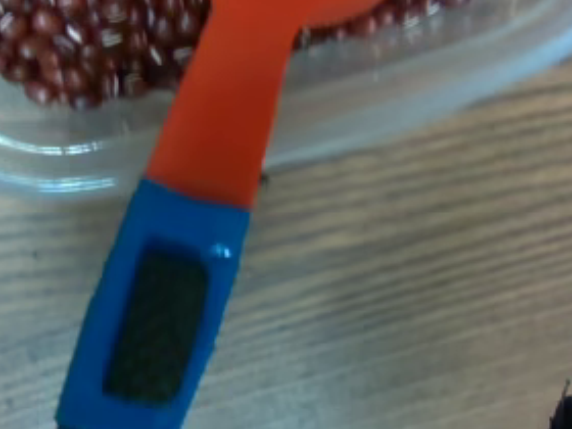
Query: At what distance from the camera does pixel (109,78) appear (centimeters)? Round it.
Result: ~15 cm
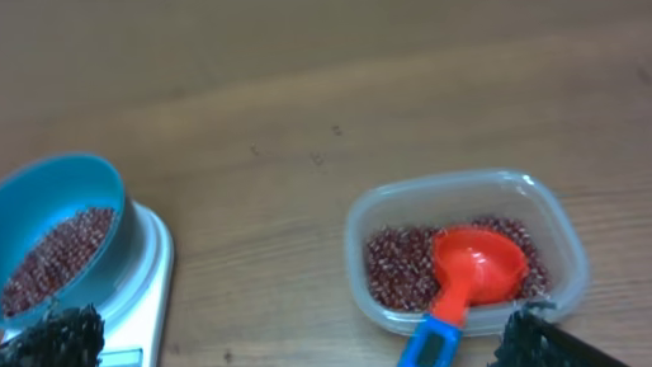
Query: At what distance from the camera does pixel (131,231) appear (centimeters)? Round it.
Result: ~36 cm
